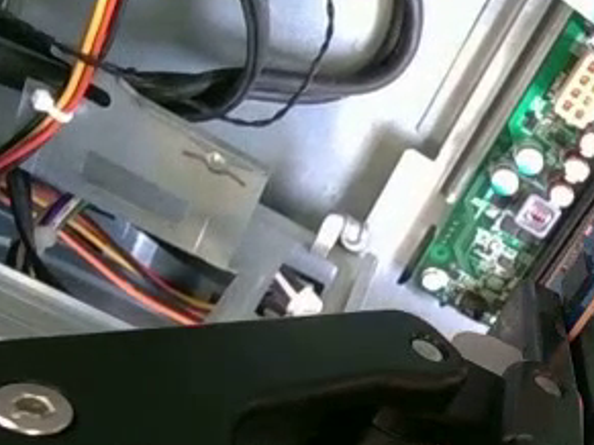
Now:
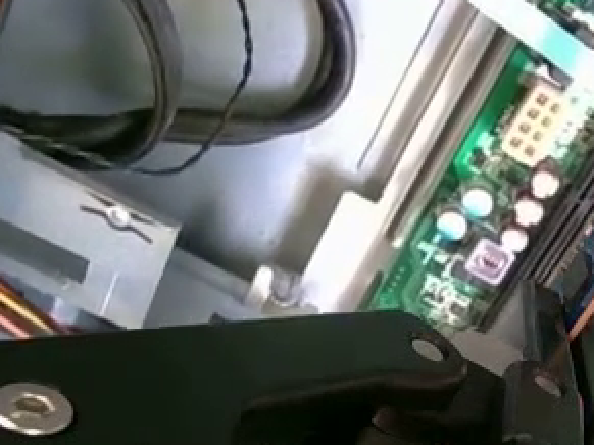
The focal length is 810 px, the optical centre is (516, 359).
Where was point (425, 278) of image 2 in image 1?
[476, 231]
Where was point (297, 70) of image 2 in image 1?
[367, 35]
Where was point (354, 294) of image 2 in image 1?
[409, 246]
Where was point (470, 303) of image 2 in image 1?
[516, 255]
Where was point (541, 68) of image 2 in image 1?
[593, 38]
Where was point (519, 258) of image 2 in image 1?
[564, 213]
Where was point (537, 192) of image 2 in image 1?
[585, 152]
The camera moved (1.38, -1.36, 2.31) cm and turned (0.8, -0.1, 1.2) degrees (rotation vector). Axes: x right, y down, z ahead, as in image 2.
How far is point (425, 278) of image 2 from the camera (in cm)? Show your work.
Same point in image 1: (476, 231)
Lens distortion: small
With the camera's turn undone = (476, 231) rotated by (-0.8, 0.1, -1.2) degrees = (475, 243)
Shift in x = 475 − 425 = 50 px
Pixels from centre = 475 − 516 = -41 px
Depth = (focal length × move right − pixels from centre × move ahead) / shift = (810 × 1.38 − (-41) × 2.31) / 50 = (1117.8 − (-94.71)) / 50 = 1212.51 / 50 = 24.3 cm
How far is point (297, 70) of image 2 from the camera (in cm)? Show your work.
Same point in image 1: (367, 35)
Lens distortion: small
With the camera's turn undone = (367, 35) rotated by (-0.8, 0.1, -1.2) degrees = (363, 51)
Shift in x = 363 − 297 = 66 px
Pixels from centre = 363 − 516 = -153 px
Depth = (focal length × move right − pixels from centre × move ahead) / shift = (810 × 1.38 − (-153) × 2.31) / 66 = (1117.8 − (-353.43)) / 66 = 1471.23 / 66 = 22.3 cm
